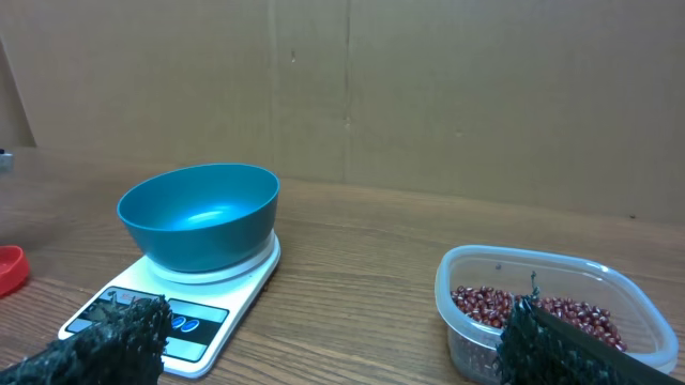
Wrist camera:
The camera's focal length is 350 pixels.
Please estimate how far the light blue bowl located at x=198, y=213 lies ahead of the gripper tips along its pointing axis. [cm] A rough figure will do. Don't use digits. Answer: Thirty-two centimetres.
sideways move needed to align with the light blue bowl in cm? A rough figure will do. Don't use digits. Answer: Left: eighteen centimetres.
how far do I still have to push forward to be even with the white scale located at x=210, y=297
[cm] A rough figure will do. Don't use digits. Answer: Nineteen centimetres.
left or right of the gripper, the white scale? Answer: Left.
